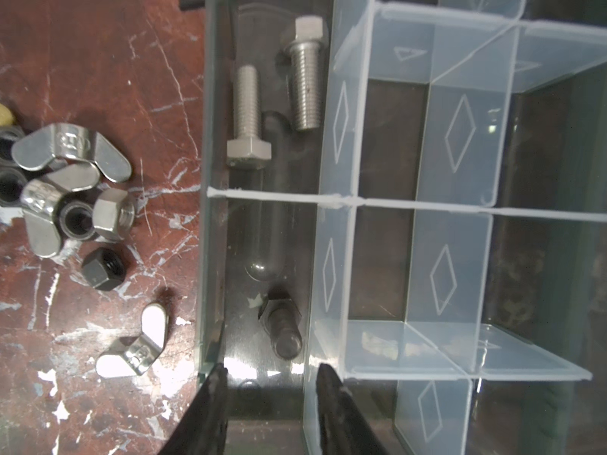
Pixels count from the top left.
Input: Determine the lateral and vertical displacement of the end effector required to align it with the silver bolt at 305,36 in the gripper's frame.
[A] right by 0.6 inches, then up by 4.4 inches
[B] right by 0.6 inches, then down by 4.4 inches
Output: A
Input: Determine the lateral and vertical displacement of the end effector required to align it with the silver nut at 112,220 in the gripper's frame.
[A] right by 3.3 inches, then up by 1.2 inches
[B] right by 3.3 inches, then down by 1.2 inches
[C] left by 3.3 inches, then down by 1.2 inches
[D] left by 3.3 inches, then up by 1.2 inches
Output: D
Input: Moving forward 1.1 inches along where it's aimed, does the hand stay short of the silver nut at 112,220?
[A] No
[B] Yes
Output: B
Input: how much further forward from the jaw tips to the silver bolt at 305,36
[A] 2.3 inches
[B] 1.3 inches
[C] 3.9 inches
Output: C
